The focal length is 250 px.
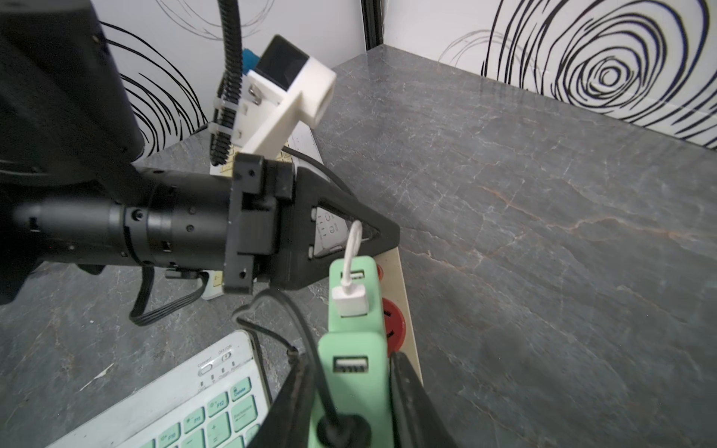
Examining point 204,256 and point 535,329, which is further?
point 535,329

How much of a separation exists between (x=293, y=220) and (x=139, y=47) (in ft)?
1.54

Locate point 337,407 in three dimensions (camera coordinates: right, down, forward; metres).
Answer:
(-0.004, 0.047, 0.069)

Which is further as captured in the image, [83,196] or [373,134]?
[373,134]

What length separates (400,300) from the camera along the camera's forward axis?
168 millimetres

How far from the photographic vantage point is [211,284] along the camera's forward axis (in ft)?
0.76

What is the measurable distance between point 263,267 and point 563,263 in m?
0.22

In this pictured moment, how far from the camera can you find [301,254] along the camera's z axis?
14.1 cm

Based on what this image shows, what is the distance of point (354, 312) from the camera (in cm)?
11.0

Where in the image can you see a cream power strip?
(398,280)

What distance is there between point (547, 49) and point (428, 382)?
16.39 inches

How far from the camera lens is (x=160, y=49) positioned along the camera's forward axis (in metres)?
0.41

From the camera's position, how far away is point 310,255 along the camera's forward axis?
0.14m

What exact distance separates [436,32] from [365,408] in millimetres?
561

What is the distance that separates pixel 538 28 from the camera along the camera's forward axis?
1.098 ft

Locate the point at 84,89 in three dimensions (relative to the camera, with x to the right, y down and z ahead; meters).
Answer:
(-0.107, -0.050, 0.100)

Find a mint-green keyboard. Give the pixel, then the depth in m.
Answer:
[186,399], 0.177 m

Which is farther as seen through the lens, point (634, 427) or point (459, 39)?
point (459, 39)

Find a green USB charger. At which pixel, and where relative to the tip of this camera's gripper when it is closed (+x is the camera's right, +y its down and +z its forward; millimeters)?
(353, 388), offset (0, -5, -21)

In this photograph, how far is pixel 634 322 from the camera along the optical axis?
6.38 inches

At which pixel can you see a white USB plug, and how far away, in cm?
(349, 302), 10.6 cm
